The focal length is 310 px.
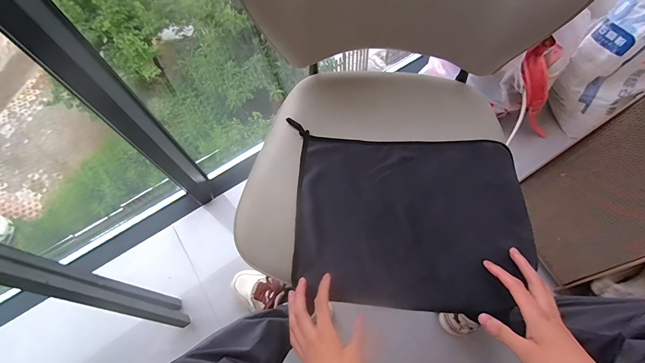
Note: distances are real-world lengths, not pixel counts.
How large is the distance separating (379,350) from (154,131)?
68.7 cm

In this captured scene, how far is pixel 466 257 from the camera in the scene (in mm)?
457

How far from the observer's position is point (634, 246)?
0.683 metres

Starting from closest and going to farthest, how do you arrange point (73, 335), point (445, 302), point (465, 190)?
point (445, 302) → point (465, 190) → point (73, 335)

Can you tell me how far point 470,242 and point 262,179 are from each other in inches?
13.98

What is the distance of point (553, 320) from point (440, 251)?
0.501 feet

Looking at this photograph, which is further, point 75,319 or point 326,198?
point 75,319

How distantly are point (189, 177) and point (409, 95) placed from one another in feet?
2.040

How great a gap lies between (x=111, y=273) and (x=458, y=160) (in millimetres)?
961

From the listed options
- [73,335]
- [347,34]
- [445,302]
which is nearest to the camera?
[445,302]

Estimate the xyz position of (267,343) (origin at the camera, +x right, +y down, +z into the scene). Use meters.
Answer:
(-0.103, 0.301, 0.578)

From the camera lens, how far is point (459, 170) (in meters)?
0.512

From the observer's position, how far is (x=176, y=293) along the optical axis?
89.8 centimetres

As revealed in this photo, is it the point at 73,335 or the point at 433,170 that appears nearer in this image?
the point at 433,170

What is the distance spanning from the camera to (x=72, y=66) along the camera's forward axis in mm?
501

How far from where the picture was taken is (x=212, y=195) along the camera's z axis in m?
1.023

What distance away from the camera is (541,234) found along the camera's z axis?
809mm

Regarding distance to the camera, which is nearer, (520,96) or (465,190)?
(465,190)

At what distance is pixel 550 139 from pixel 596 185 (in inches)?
15.09

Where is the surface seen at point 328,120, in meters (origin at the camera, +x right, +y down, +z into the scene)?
(0.012, -0.128, 0.659)

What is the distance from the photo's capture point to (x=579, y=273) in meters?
0.760

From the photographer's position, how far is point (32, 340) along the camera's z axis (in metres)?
0.829

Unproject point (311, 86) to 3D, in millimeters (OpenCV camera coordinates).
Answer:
(-23, -195, 636)
